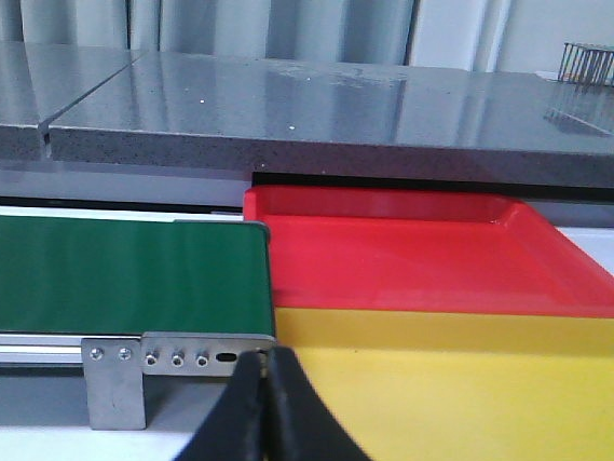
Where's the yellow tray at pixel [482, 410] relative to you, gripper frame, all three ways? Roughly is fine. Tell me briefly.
14 centimeters to the right, 16 centimeters down and 20 centimeters forward.
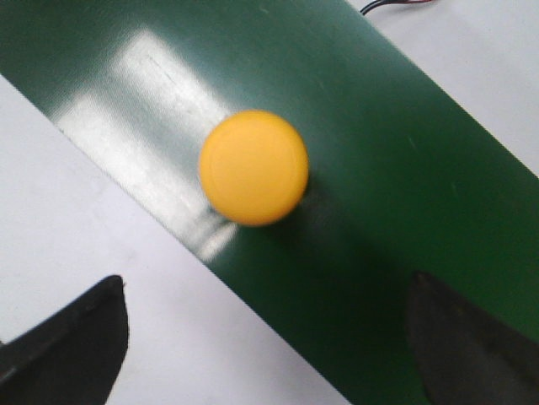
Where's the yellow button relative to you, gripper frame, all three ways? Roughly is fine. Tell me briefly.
1 centimeter to the left, 4 centimeters up and 1 centimeter forward.
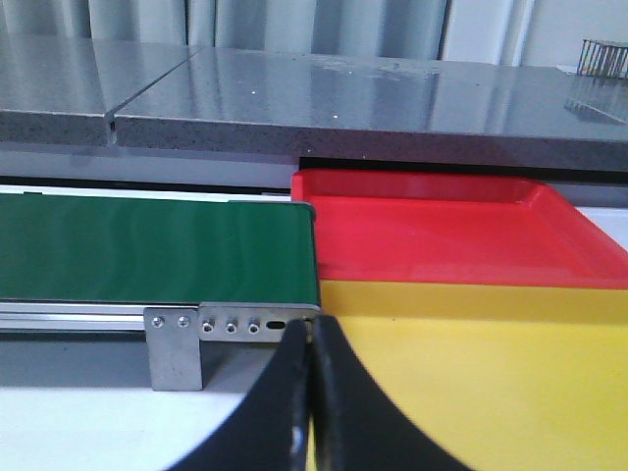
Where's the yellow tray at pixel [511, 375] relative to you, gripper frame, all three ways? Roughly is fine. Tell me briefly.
14 centimeters to the right, 16 centimeters down and 20 centimeters forward.
